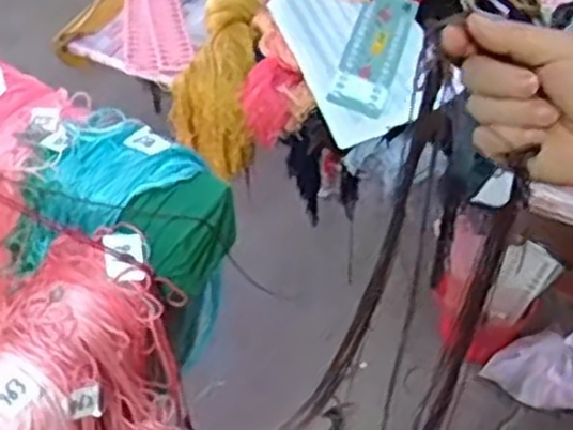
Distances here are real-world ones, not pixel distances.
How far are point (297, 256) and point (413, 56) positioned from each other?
0.696 meters

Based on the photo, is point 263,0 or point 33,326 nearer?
point 33,326

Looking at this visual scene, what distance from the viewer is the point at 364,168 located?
51.74 inches

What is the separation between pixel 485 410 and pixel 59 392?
1372 millimetres

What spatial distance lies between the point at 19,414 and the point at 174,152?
17.9 cm

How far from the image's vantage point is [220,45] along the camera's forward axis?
1.421 m

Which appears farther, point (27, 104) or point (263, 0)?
point (263, 0)

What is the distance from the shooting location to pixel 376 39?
1.410 metres

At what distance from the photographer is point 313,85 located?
4.444 feet

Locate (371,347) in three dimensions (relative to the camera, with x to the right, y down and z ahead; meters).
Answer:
(0.169, 0.262, 1.677)

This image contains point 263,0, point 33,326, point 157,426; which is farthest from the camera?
point 263,0

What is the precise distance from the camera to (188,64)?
4.554ft

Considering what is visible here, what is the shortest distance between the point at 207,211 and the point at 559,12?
1.155m

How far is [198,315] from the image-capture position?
63.4cm

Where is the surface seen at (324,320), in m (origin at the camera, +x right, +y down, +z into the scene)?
(0.094, 0.259, 2.086)

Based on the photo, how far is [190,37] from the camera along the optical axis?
1.496 metres

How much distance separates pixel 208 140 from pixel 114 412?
950 mm

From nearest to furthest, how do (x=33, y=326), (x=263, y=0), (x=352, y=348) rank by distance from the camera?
(x=33, y=326)
(x=352, y=348)
(x=263, y=0)

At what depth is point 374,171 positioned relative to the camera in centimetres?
131.4

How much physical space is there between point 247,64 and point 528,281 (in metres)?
0.699

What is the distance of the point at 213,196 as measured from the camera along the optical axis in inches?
20.29

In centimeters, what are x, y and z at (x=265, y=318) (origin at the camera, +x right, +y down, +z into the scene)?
(-5.1, 25.3, 208.1)
